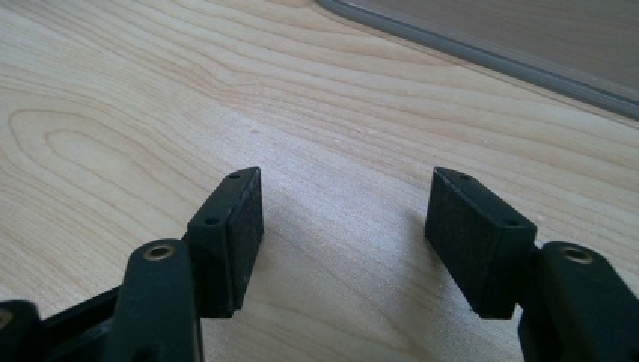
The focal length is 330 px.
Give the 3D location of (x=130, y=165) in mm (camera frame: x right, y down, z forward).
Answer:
(-70, -6, 120)

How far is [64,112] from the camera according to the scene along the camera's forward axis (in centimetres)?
13.3

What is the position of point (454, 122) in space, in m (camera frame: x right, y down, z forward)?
(0.054, -0.023, 0.129)

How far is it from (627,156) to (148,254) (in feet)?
0.528

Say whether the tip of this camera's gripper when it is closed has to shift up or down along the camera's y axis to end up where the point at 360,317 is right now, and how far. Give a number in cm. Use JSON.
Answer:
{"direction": "down", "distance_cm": 3.3}

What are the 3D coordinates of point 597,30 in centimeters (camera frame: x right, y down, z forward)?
(13.2, -7.1, 15.4)

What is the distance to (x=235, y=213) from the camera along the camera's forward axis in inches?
2.86

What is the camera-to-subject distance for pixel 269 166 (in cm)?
12.0

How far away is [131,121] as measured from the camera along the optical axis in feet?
0.427

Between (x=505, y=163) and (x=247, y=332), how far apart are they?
0.105 meters

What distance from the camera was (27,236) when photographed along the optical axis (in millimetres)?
107

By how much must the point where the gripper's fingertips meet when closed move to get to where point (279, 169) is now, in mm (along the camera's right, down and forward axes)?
(-23, -11, 7)

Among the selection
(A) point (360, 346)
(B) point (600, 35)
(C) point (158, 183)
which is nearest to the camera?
(A) point (360, 346)

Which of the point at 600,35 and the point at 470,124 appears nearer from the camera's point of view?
the point at 470,124

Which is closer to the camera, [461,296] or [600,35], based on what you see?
[461,296]

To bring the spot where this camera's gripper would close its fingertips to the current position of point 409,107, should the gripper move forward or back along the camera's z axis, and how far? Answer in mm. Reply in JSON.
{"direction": "forward", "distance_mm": 21}

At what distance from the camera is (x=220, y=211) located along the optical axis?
7.2 cm

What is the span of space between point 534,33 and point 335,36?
94mm

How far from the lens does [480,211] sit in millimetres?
68

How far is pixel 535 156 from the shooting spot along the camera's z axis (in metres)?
0.122

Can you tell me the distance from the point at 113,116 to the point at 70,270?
0.204 feet

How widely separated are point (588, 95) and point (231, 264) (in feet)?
0.509

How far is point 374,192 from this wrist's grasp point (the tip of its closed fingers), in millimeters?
11

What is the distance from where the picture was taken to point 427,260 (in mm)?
102

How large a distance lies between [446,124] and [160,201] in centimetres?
11.0

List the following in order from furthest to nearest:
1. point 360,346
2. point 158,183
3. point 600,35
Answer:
point 600,35 → point 158,183 → point 360,346

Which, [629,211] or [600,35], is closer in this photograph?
[629,211]
